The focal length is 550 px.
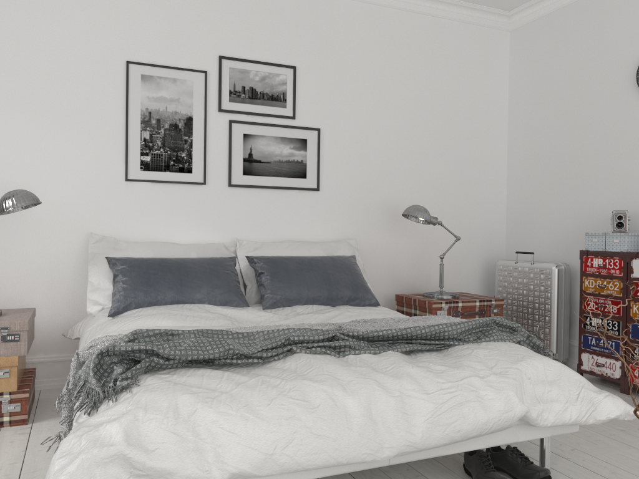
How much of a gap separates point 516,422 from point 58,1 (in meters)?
3.62

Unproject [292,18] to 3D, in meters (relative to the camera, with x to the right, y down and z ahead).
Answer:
(-0.21, -1.68, 4.21)

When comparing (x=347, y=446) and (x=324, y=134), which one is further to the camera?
(x=324, y=134)

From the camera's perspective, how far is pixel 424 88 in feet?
15.4

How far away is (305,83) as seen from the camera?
426 cm

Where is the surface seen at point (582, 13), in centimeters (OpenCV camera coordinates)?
(205, -176, 432)

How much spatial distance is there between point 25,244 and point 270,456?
8.48 ft

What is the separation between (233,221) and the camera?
406 centimetres

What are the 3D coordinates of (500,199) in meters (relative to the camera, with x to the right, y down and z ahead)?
(1.65, -0.37, 5.04)

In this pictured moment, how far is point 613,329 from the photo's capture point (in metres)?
3.72

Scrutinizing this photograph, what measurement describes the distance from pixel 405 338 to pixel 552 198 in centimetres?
271

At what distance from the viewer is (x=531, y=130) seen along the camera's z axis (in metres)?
4.79

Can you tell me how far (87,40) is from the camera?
12.0 ft

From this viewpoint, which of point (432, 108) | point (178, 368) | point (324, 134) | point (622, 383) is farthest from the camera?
point (432, 108)

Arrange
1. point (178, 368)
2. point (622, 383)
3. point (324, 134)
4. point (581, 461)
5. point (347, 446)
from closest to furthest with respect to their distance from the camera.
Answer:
point (347, 446)
point (178, 368)
point (581, 461)
point (622, 383)
point (324, 134)

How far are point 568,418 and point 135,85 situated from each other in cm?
325

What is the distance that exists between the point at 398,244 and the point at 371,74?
140 cm

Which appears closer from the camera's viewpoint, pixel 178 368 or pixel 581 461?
pixel 178 368

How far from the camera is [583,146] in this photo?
430cm

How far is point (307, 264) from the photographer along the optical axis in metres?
3.72

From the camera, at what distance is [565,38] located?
4465mm

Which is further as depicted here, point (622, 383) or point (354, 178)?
point (354, 178)

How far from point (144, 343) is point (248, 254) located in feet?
6.12
